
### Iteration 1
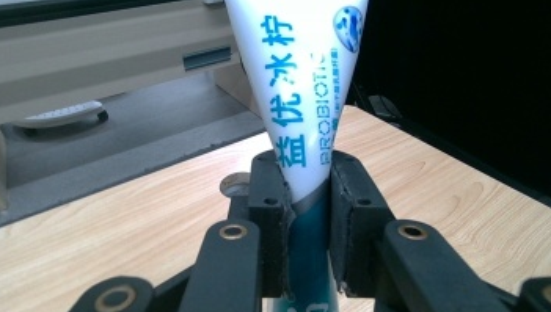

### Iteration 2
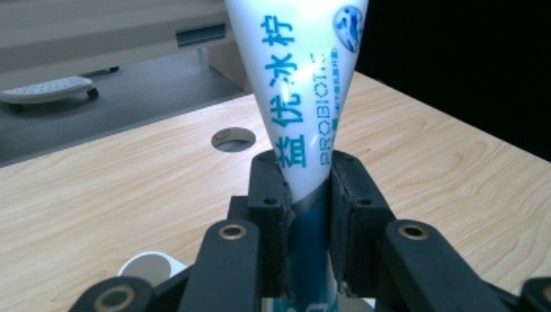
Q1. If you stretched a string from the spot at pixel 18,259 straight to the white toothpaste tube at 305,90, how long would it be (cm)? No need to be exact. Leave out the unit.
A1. 28

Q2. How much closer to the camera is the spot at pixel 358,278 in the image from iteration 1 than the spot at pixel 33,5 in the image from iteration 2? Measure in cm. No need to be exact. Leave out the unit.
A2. 97

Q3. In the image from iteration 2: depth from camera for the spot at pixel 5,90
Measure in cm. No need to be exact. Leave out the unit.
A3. 112

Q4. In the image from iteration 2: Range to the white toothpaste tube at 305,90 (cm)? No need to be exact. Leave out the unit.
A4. 8

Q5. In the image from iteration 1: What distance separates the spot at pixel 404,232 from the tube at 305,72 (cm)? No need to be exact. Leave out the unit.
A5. 4

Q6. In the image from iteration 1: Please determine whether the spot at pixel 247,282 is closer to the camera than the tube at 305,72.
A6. Yes.

